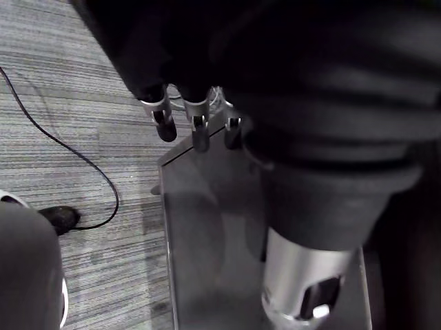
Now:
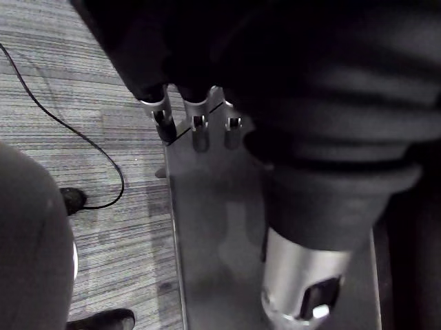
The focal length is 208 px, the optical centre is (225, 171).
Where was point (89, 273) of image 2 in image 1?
[81, 294]
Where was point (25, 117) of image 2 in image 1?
[20, 135]
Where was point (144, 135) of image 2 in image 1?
[140, 152]
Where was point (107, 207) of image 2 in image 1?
[101, 225]
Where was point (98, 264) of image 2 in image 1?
[90, 285]
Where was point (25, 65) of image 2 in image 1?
[22, 84]
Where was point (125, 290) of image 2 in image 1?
[118, 312]
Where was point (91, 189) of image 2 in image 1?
[85, 207]
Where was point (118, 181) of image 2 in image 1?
[113, 199]
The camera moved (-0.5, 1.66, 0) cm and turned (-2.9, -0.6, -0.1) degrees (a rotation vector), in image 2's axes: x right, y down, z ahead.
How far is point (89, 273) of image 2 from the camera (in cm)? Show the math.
Same point in image 1: (81, 294)
Lens distortion: small
With the camera's turn undone = (81, 294) rotated by (2.9, 0.6, 0.1) degrees = (88, 279)
Disparity in y = 279 - 273 = 6 px, too small to triangulate
Estimated depth ≈ 51.5 cm
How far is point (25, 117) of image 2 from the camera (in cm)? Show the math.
Same point in image 1: (20, 135)
Lens distortion: small
With the camera's turn undone = (20, 135) rotated by (2.9, 0.6, 0.1) degrees = (22, 124)
Disparity in y = 124 - 117 = 7 px, too small to triangulate
Estimated depth ≈ 47.4 cm
